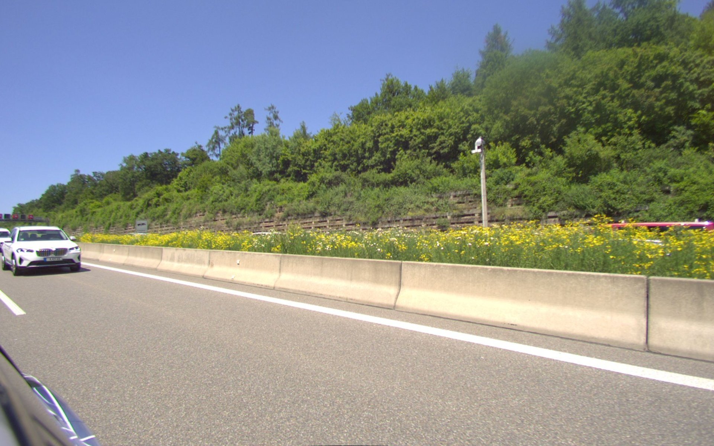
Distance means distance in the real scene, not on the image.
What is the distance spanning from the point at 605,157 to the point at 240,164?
49.9 meters

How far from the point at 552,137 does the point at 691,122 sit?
8.66 m

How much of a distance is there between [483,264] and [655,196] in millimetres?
22807

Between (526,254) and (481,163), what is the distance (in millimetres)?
27345

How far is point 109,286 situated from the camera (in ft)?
32.8

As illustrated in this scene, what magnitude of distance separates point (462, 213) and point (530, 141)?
27.4ft

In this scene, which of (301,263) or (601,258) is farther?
(301,263)

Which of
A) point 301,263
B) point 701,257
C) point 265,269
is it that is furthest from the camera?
point 265,269

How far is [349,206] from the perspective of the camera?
39.0 m

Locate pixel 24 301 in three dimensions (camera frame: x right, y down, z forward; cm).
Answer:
(-701, 166, 795)

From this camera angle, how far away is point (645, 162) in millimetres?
23848

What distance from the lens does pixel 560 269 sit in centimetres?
544

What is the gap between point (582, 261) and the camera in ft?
17.2

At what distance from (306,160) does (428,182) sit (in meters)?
23.0

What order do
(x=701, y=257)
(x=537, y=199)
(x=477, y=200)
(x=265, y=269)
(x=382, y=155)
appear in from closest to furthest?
(x=701, y=257) < (x=265, y=269) < (x=537, y=199) < (x=477, y=200) < (x=382, y=155)

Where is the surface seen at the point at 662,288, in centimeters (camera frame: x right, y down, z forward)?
(361, 76, 430)

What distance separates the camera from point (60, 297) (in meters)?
8.39

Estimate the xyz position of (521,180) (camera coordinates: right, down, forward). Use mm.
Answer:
(12877, -3027, 28072)

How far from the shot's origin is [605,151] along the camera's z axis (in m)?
24.7

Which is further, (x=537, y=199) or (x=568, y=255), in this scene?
(x=537, y=199)

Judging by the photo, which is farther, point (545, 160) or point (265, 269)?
point (545, 160)

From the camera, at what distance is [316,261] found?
809 centimetres

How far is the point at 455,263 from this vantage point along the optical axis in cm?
617
